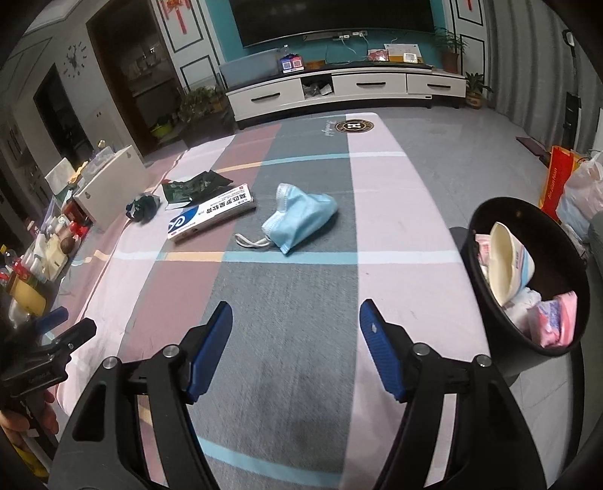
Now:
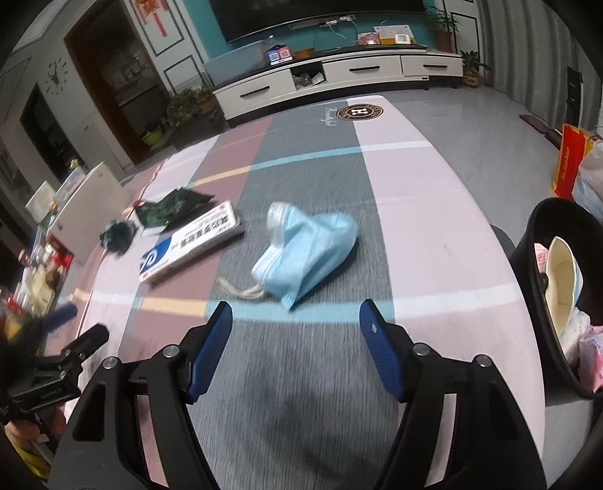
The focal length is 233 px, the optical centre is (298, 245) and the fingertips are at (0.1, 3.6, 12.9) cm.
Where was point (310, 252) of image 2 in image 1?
[302, 213]
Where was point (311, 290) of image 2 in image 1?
[301, 242]
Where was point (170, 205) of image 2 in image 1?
[197, 184]
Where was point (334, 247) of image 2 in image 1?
[319, 212]
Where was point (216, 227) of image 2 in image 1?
[236, 200]
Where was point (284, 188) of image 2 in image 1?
[288, 179]
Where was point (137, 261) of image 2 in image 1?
[164, 225]
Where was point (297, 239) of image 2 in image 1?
[295, 206]
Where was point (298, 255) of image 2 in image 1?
[294, 215]
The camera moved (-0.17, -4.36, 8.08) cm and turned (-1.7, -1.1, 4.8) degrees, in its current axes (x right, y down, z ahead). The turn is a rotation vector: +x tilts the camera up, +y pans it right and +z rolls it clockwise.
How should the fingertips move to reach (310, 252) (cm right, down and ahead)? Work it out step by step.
In image 1: (302, 213)
Lens distortion: small
Without the rotation = (302, 213) rotated by (1.7, 1.1, -4.8) degrees = (304, 206)
Disparity in y = 206 - 252 = -46 px
Pixels from centre = 206 - 245 = -39 px
Depth = (focal length * move down - pixels from centre * move ahead) / disparity = (233 * (-4.36) - (-39) * 8.08) / (-46) = (-1015.88 - (-315.12)) / (-46) = -700.76 / (-46) = 15.2 cm
Right of the camera = (x - centre x) * depth / focal length = (310 - 298) * 15.2 / 233 = 0.8 cm
Down from the camera = (y - centre y) * depth / focal length = (252 - 245) * 15.2 / 233 = 0.5 cm
Offset = (right, down, depth) - fingertips = (0.8, 0.5, 15.2) - (0.1, 3.6, 12.9) = (0.7, -3.1, 2.3) cm
Is that point where the fingertips would close? no
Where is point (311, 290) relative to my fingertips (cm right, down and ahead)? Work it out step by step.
In image 1: (301, 242)
Lens distortion: small
Without the rotation = (301, 242) rotated by (1.7, 1.1, -4.8) degrees = (305, 235)
Disparity in y = 235 - 290 = -55 px
Pixels from centre = 235 - 245 = -10 px
Depth = (focal length * move down - pixels from centre * move ahead) / disparity = (233 * (-4.36) - (-10) * 8.08) / (-55) = (-1015.88 - (-80.8)) / (-55) = -935.08 / (-55) = 17.0 cm
Right of the camera = (x - centre x) * depth / focal length = (311 - 298) * 17.0 / 233 = 0.9 cm
Down from the camera = (y - centre y) * depth / focal length = (290 - 245) * 17.0 / 233 = 3.3 cm
Offset = (right, down, depth) - fingertips = (0.9, 3.3, 17.0) - (0.1, 3.6, 12.9) = (0.8, -0.3, 4.1) cm
Is that point where the fingertips would close? no
